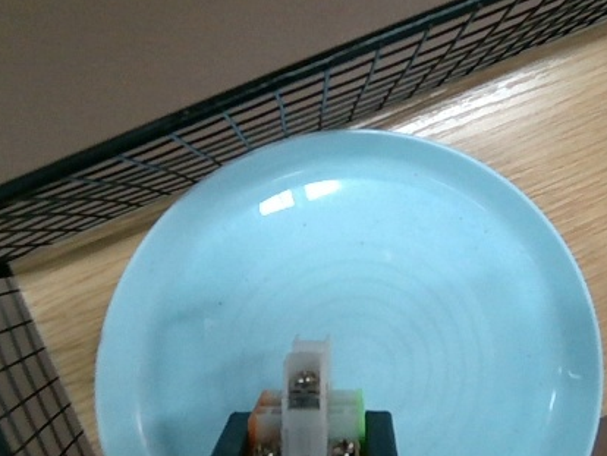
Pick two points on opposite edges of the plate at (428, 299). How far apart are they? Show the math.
Real size ≈ 18.2 cm
Edges: (105, 316), (598, 322)
Apparent size = sqrt((598 - 105)^2 + (322 - 316)^2) = 493 px
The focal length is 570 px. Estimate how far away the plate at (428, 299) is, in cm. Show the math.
Distance from the camera = focal length * real size / apparent size = 570 * 18.2 / 493 = 21.0 cm
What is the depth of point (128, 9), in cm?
36.9
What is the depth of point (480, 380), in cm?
22.9
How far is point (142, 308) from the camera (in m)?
0.21
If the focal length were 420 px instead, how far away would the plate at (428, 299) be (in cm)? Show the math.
Distance from the camera = focal length * real size / apparent size = 420 * 18.2 / 493 = 15.5 cm
